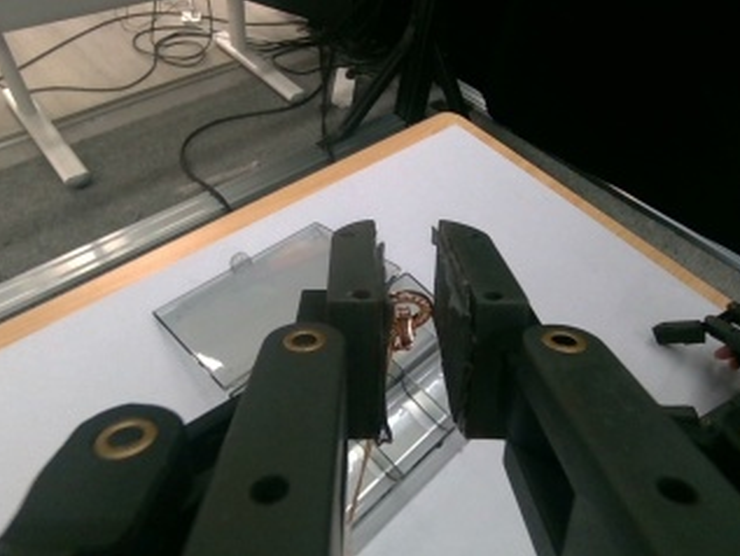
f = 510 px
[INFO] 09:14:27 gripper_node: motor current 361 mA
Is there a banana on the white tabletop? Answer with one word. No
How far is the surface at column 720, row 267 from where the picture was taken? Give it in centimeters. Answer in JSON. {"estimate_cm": 141.6}
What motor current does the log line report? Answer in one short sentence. The log reports a motor current of 361 mA.
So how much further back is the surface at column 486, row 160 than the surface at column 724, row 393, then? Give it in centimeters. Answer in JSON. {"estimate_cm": 18.1}
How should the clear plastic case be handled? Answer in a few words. Gently, without squeezing hard.
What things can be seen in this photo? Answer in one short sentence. There is a black gripper, a clear plastic case, a copper-coloured item, a white tabletop with a wooden edge, cables and white table legs.
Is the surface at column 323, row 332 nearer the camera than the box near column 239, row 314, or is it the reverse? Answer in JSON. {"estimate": "surface at column 323, row 332"}
